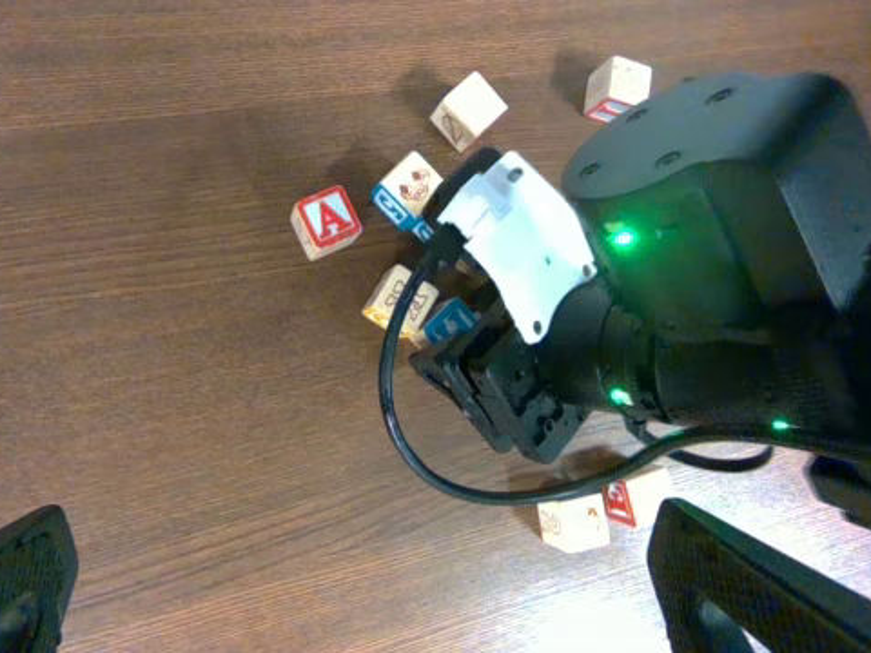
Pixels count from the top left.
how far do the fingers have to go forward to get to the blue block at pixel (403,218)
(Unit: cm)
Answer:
28.4 centimetres
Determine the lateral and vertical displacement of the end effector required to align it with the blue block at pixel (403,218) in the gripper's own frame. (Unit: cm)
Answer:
Right 2.3 centimetres / down 2.7 centimetres
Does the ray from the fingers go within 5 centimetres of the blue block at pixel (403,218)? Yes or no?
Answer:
Yes
